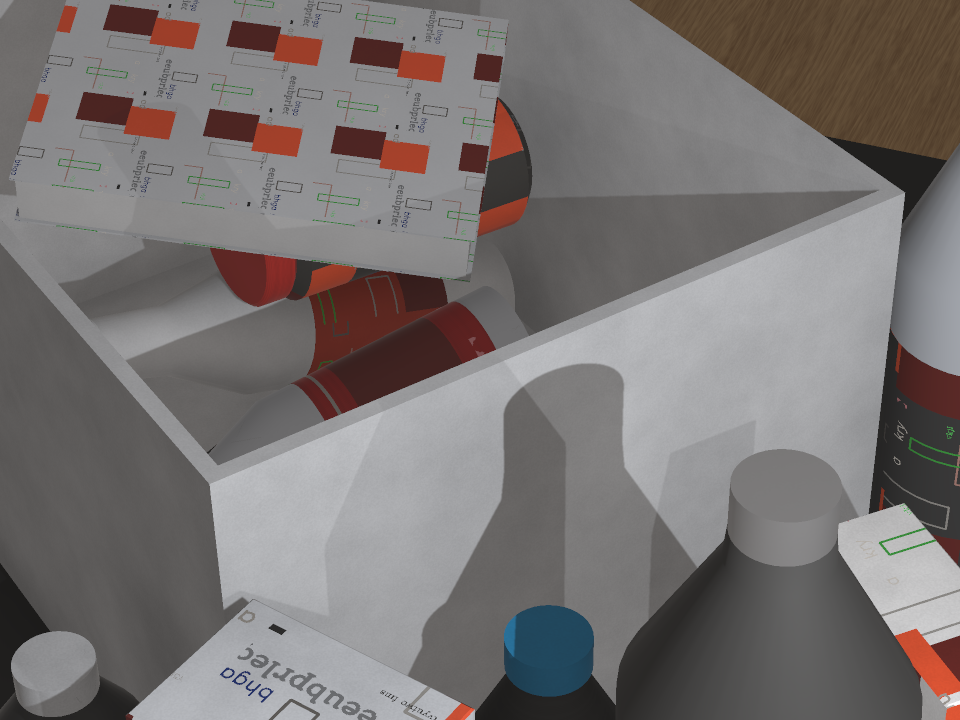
How do the spot at (499,584) and the spot at (511,114) compare, which is closer to the camera?
A. the spot at (499,584)
B. the spot at (511,114)
-> A
distance from camera to the book @ (269,129)?
A. 60 centimeters
B. 101 centimeters
-> B
What is the direct line distance between the spot at (609,209) and the spot at (511,114)?
A. 6 centimeters
B. 11 centimeters
-> A
Depth estimate for the spot at (205,262), please.
A. 232 centimeters
B. 125 centimeters
-> B
the depth at the spot at (437,599)?
A. 88 centimeters
B. 181 centimeters
C. 126 centimeters
-> A
Camera distance of the spot at (10,534)?
A. 172 centimeters
B. 104 centimeters
-> B
